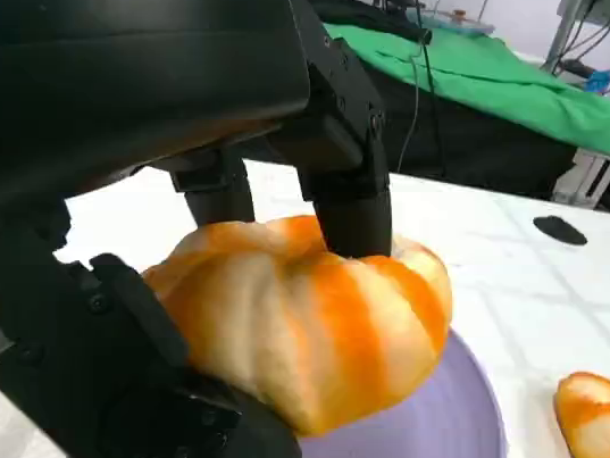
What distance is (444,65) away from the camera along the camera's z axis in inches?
28.28

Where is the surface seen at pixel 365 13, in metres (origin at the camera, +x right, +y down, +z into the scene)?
(0.136, -0.487, 0.999)

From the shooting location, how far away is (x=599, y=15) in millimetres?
1135

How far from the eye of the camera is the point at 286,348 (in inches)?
3.99

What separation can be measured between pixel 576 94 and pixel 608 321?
49.3 cm

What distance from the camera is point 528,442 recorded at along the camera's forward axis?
230 millimetres

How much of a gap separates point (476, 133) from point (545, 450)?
1.841ft

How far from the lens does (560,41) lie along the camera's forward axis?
1.179 metres

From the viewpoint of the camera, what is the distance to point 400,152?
720 mm

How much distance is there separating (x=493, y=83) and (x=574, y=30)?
773mm

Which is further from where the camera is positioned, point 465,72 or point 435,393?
point 465,72

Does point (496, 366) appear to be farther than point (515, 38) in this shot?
No

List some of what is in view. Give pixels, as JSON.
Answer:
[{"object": "bread", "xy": [311, 321]}]

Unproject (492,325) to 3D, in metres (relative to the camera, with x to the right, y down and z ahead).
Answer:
(0.133, 0.069, 0.313)

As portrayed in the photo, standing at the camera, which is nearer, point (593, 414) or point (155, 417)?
point (155, 417)

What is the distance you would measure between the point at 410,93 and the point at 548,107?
0.692 ft

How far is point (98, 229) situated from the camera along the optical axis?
1.069ft

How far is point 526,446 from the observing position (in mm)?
227
